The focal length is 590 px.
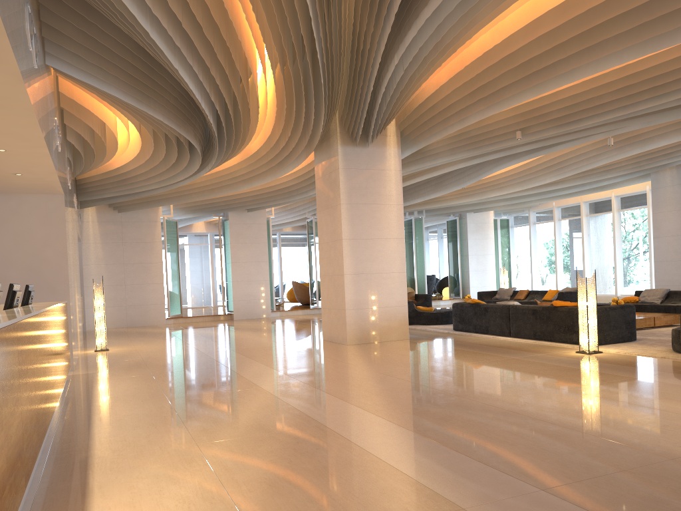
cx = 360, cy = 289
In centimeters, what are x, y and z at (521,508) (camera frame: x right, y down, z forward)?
(79, 108, 292)

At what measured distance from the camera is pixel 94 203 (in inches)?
644

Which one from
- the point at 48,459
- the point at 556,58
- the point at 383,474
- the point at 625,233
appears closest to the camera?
the point at 383,474

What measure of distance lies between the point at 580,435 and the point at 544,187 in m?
14.3

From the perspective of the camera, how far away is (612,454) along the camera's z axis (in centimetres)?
370

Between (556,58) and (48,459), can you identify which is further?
(556,58)

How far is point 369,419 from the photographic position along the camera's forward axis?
4898 millimetres

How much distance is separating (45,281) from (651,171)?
1374cm

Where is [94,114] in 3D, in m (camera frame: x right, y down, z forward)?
(-4.15, -2.73, 9.20)

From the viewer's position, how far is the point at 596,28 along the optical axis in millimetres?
6537

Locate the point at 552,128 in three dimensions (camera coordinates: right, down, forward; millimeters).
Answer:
(3295, -2758, 10118)

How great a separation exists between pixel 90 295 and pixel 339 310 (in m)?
10.5

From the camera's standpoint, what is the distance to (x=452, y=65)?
818cm

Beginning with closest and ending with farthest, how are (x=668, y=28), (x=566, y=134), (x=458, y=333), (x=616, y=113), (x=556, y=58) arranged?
1. (x=668, y=28)
2. (x=556, y=58)
3. (x=616, y=113)
4. (x=566, y=134)
5. (x=458, y=333)

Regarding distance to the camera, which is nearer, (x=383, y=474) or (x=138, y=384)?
(x=383, y=474)

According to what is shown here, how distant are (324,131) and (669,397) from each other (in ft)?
23.5

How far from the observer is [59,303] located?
665 cm

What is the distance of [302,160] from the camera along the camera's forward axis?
38.1 ft

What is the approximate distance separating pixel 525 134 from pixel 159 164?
25.1ft

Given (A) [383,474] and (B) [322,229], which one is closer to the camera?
(A) [383,474]

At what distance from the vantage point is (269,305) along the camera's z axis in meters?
19.7

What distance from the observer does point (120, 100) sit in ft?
25.7

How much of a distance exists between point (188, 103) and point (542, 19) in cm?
515
